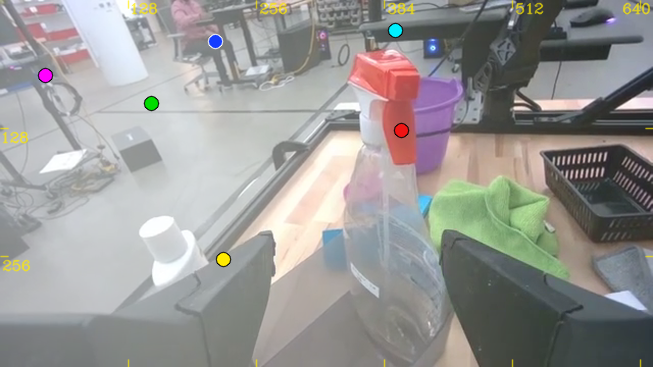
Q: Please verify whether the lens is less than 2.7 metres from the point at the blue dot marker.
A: no
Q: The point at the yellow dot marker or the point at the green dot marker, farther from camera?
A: point at the green dot marker
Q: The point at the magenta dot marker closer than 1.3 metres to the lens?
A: no
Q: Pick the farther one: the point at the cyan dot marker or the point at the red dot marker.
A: point at the cyan dot marker
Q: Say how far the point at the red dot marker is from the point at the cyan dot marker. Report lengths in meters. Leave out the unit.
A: 1.07
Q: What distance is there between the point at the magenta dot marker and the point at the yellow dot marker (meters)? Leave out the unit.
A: 3.57
